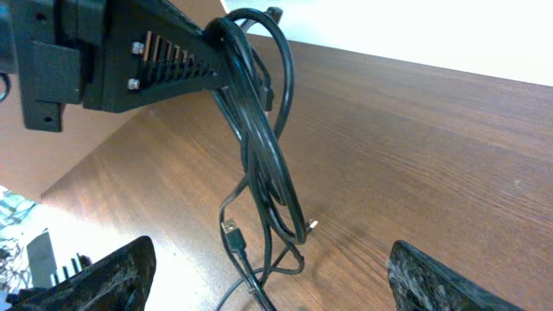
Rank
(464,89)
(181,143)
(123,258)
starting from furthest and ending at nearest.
(181,143)
(464,89)
(123,258)

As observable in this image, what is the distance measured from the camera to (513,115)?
43.5 cm

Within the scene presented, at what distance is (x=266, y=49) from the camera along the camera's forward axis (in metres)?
0.85

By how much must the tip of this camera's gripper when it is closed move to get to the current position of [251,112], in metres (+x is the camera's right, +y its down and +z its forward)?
(-0.011, -0.056, 0.049)

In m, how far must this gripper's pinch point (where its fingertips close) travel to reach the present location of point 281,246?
0.36

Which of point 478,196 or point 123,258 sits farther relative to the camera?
point 478,196

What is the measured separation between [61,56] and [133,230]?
55.3 cm

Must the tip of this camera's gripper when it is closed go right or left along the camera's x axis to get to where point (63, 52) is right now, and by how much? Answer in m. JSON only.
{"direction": "left", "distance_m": 0.080}

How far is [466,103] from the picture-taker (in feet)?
1.57

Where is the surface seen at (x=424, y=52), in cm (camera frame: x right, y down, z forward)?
(30.1, -20.4, 55.7)

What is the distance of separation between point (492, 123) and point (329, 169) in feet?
0.87

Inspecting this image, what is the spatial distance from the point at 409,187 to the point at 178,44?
391 mm

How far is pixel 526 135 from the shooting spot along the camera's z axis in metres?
0.41

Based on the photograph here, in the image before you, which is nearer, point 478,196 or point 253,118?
point 253,118

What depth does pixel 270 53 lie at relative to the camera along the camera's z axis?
32.60 inches

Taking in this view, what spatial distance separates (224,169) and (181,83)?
17.12 inches

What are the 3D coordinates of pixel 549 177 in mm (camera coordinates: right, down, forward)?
(360, 30, 364)

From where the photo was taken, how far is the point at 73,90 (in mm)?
118

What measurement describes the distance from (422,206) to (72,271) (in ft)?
2.14

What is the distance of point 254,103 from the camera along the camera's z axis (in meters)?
0.14

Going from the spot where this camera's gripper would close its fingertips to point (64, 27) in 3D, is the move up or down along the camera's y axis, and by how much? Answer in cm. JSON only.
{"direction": "up", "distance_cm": 8.3}

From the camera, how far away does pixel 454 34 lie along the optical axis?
1.617ft

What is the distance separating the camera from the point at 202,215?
0.54 m

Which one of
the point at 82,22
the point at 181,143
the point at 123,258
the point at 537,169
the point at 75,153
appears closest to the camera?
the point at 123,258

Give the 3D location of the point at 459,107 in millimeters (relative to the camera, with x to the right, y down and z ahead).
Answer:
(318, -80, 479)

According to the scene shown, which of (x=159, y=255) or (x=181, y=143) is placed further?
(x=181, y=143)

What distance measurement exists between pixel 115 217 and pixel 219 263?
1.033 feet
